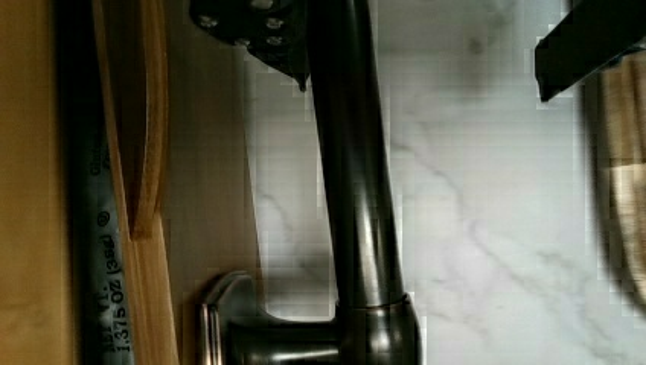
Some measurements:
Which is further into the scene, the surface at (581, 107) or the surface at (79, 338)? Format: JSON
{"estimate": "surface at (581, 107)"}
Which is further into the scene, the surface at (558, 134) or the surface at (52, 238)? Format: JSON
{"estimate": "surface at (558, 134)"}
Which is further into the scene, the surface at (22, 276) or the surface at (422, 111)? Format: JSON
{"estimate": "surface at (422, 111)"}
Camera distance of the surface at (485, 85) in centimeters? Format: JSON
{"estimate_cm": 22.0}
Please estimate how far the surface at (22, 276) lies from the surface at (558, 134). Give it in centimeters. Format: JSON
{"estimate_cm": 21.1}
